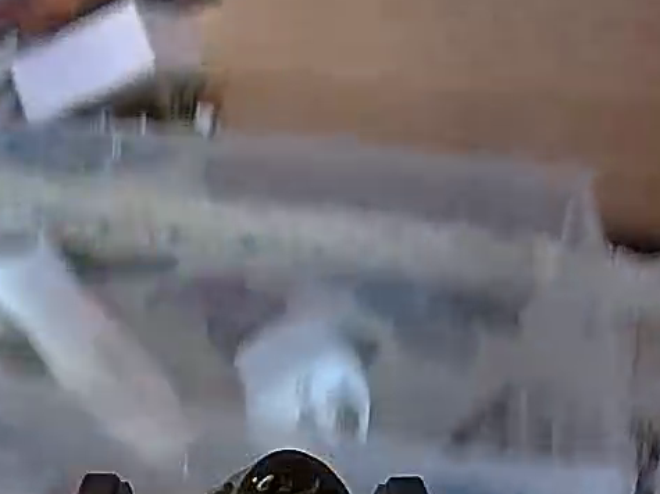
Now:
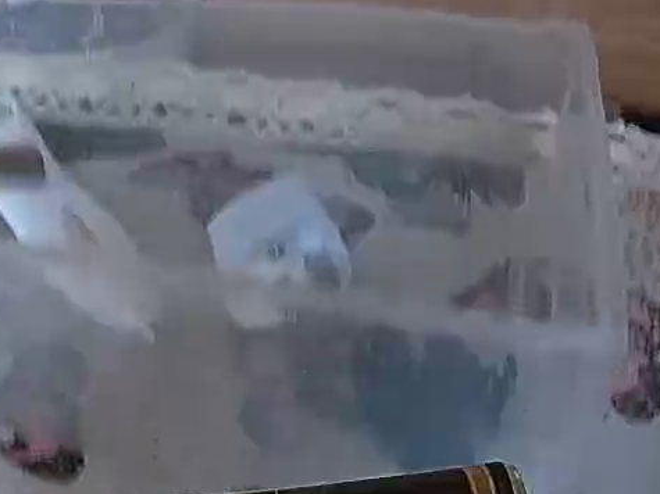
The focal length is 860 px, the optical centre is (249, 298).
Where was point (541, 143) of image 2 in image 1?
[540, 271]
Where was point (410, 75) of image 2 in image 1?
[420, 211]
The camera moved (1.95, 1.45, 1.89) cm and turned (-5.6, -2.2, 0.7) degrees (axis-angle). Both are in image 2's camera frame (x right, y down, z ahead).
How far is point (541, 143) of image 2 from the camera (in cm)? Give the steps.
Match in image 1: (540, 271)
Lens distortion: too large to triangulate
Depth by eye ~ 33.2 cm
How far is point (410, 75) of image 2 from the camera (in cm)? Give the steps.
Match in image 1: (420, 211)
Lens distortion: too large to triangulate
Depth by eye ~ 29.6 cm
